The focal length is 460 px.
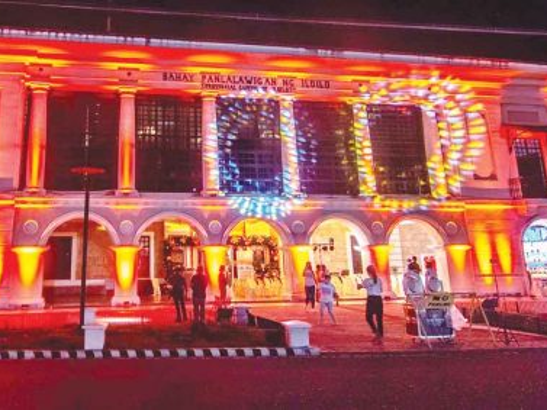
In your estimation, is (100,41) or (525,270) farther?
(525,270)

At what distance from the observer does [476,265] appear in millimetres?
20602

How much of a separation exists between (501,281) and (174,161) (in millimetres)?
14168

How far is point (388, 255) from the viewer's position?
64.6 ft

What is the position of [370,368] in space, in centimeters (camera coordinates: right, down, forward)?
(141, 249, 731)

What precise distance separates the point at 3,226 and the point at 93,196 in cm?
335

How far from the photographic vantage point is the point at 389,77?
21.0 meters

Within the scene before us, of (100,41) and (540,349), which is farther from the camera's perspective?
(100,41)

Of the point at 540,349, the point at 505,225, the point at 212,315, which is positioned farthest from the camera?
the point at 505,225

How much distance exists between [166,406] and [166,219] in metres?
13.7

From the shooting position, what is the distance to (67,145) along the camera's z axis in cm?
1696

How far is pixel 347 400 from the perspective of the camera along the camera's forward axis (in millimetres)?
5379

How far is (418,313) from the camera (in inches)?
388

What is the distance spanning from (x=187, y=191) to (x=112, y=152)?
3.43 m

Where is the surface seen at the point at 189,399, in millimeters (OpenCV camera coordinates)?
(-981, 2241, 5169)

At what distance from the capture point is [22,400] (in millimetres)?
4764

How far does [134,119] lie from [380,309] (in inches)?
475

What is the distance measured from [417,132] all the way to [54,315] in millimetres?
17051

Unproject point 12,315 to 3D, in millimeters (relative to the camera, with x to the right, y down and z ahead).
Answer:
(-8041, 3424, 12907)

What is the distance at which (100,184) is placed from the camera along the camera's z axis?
1704 cm

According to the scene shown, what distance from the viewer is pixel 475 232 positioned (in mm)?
20814

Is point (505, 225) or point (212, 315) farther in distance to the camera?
point (505, 225)

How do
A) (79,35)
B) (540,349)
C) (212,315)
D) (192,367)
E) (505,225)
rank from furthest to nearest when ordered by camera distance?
1. (505,225)
2. (79,35)
3. (212,315)
4. (540,349)
5. (192,367)
